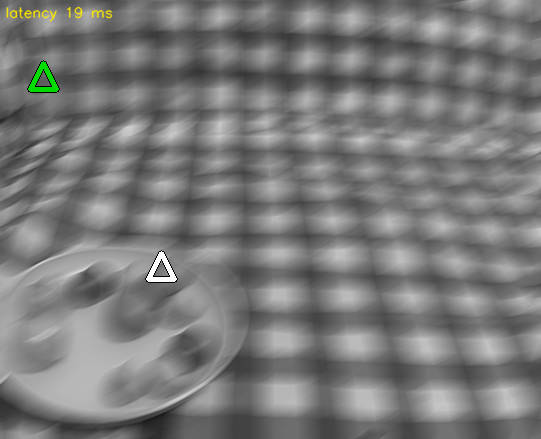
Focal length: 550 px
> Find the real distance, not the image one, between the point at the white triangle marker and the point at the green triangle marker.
Approx. 42.4 cm
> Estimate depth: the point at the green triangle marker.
Approx. 71.4 cm
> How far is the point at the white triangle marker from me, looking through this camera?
Approx. 44.9 cm
